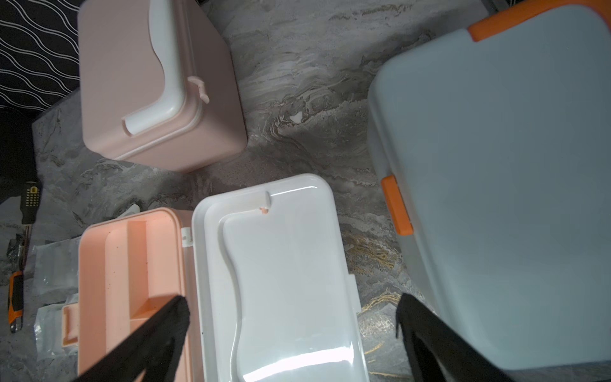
**Question:** What is the depth value of pixel (539, 350)? (Unit: mm) Answer in JSON.
**Answer:** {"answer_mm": 126}

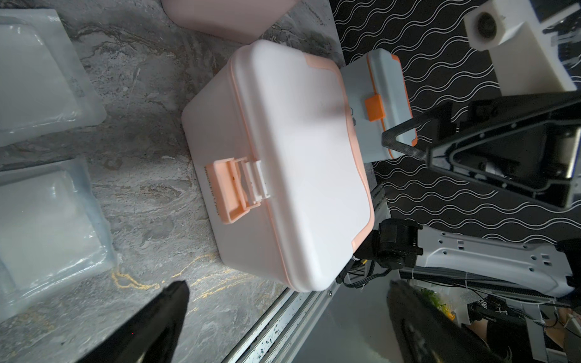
**Question:** What is the depth value of pixel (233, 268)? (Unit: mm) Answer in JSON.
**Answer:** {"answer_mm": 270}

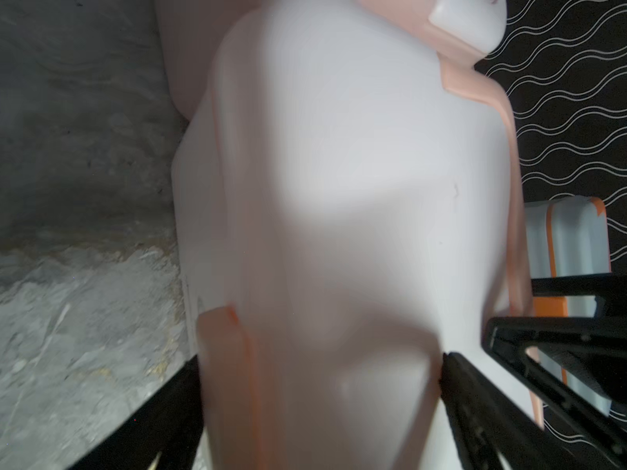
**Question:** What is the depth value of pixel (590, 407)? (Unit: mm) Answer in JSON.
**Answer:** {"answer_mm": 117}

